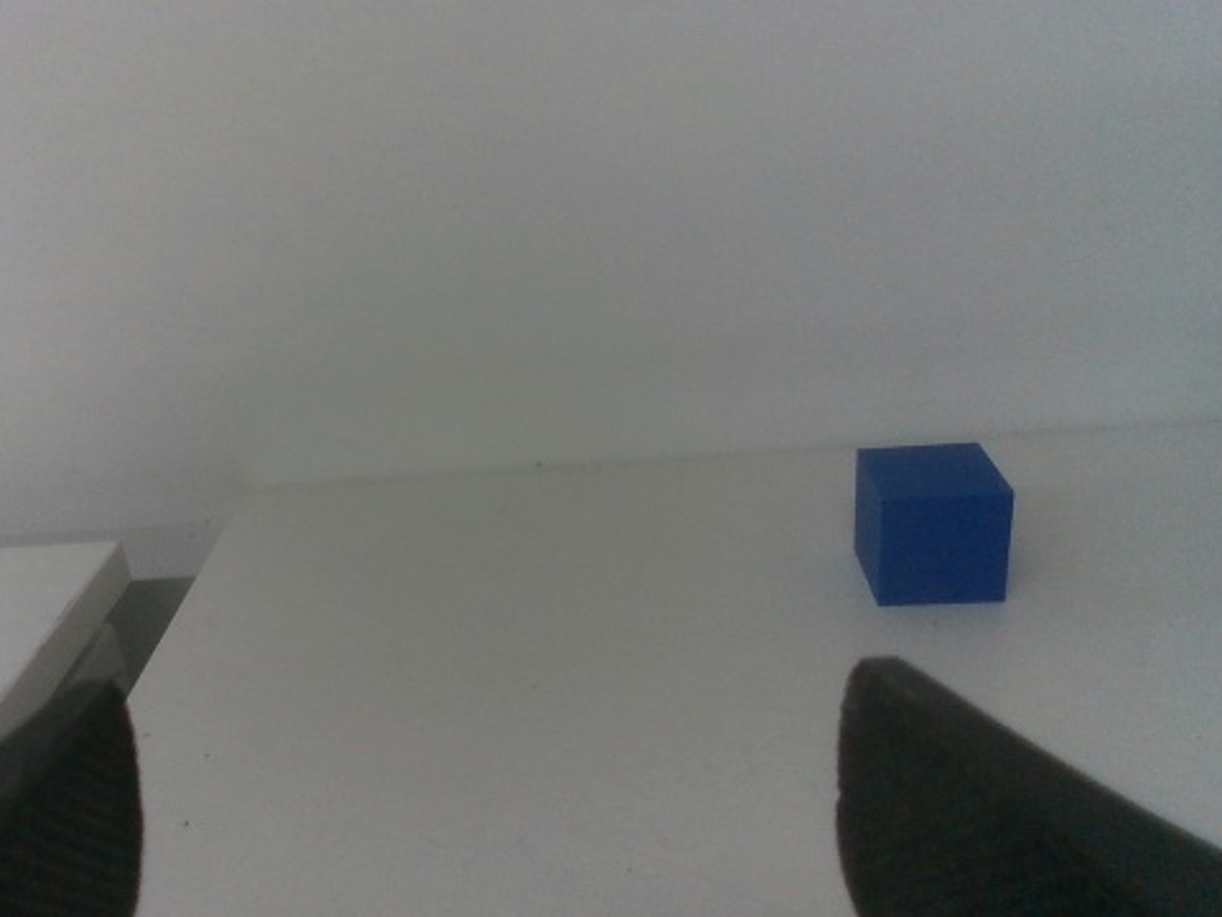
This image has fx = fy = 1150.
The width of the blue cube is 62 mm.
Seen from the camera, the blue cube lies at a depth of 466 mm.
